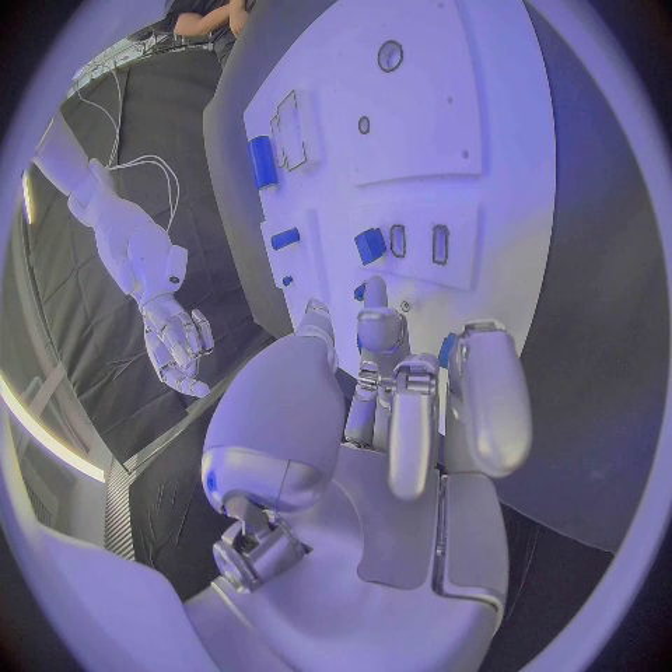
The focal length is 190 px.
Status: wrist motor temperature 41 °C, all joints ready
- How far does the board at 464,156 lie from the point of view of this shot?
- The board at 464,156 sits about 0.081 metres away.
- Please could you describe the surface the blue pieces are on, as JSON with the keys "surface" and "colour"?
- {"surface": "tabletop with flat panels", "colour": "white"}
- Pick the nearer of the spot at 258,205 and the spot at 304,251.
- The spot at 304,251 is closest.
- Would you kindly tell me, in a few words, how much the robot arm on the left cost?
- I can't tell from the photo.
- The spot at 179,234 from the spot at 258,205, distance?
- Straight line: 0.802 metres.
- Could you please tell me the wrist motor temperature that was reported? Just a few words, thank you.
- 41 °C
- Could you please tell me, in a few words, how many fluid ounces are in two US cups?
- 16 US fluid ounces
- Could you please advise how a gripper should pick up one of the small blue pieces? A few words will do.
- Pinch it gently by its sides.
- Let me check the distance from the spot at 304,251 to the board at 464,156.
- 0.205 metres
